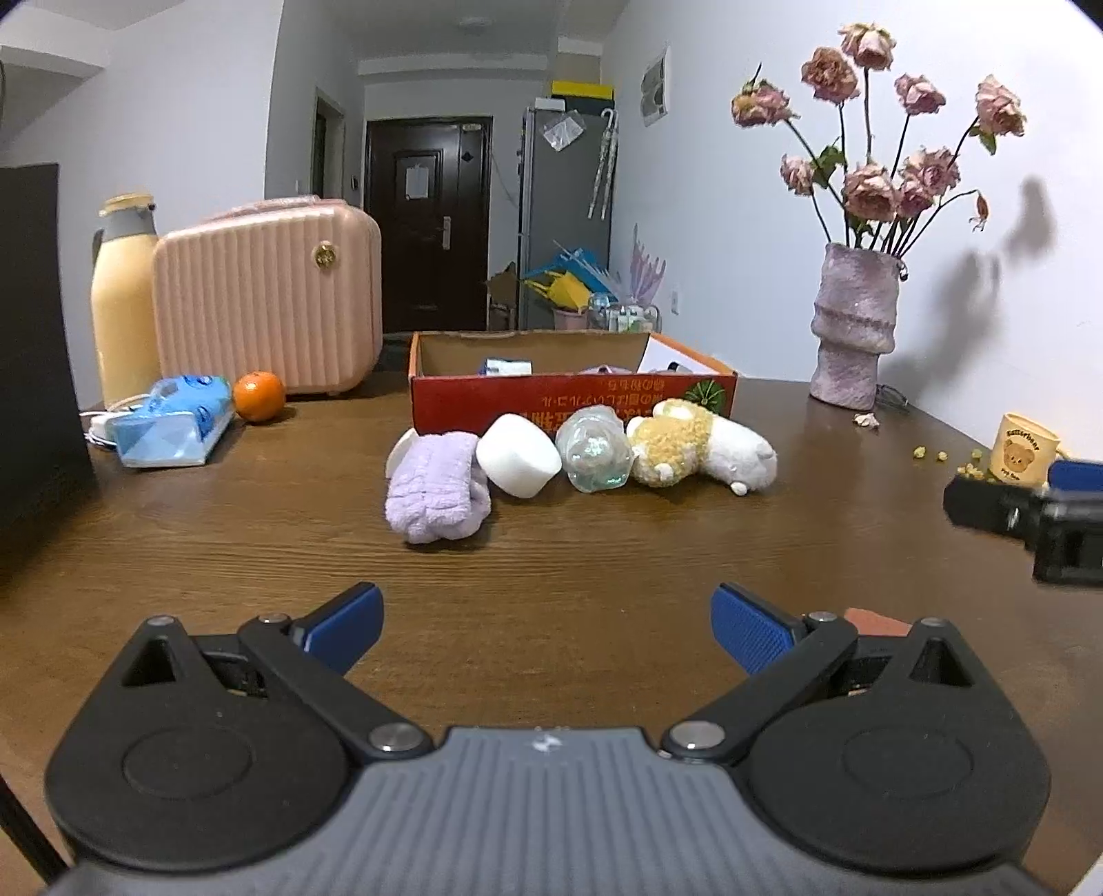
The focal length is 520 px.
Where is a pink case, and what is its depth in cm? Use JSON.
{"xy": [269, 297], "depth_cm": 53.1}
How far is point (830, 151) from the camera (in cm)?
48.4
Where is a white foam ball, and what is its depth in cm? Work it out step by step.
Location: (519, 455)
Edges: (489, 428), (545, 484)
Span in pixels = sqrt((545 - 489)^2 + (484 - 428)^2) = 79 px
True span: about 5.8 cm
Depth = focal length * true span / span in pixels = 520 * 5.8 / 79 = 38.2 cm
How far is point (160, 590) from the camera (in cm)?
25.6
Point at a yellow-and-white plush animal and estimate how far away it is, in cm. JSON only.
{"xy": [697, 445], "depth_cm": 41.1}
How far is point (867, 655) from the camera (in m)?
0.081
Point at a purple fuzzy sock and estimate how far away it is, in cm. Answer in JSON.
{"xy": [438, 497], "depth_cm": 31.9}
